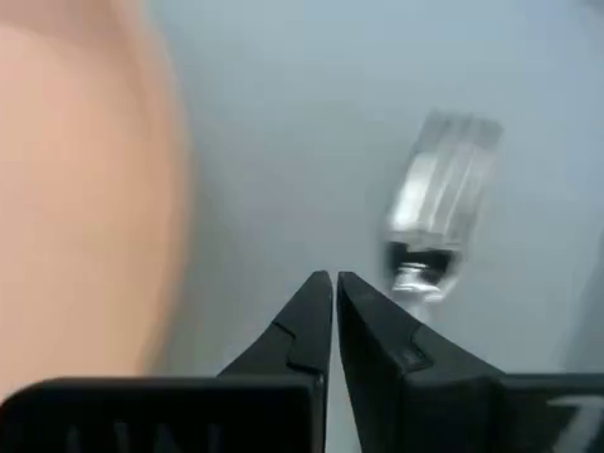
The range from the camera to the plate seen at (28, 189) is 16 cm.
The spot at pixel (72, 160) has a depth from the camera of 16 cm.
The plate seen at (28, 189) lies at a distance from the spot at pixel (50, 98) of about 4 cm.
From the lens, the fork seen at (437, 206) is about 16 cm away.
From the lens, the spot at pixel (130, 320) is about 15 cm away.
